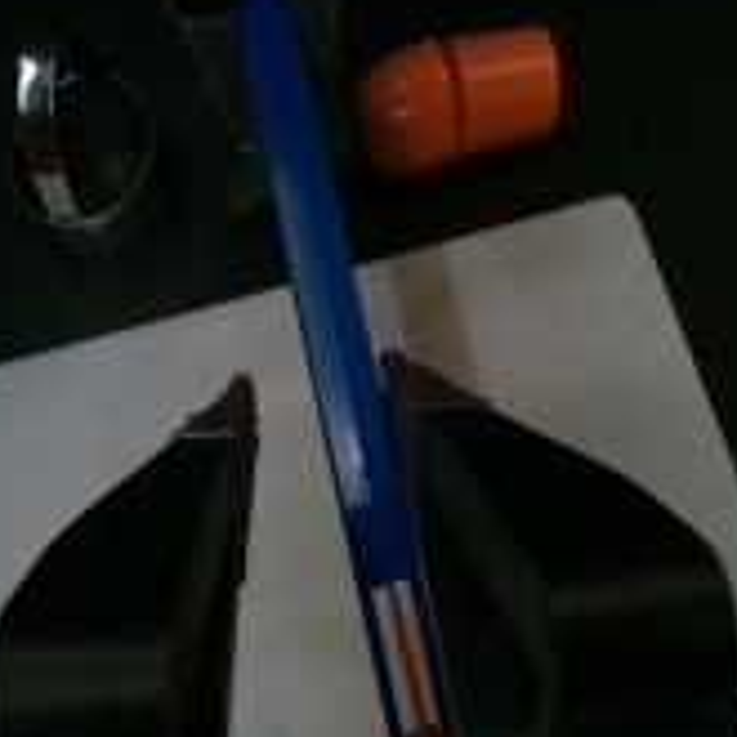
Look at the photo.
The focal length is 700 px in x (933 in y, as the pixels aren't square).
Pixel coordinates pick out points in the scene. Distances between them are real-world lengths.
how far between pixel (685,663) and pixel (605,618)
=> 0.9 centimeters
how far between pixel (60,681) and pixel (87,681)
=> 0.3 centimeters
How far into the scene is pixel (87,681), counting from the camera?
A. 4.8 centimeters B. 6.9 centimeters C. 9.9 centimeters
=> B. 6.9 centimeters
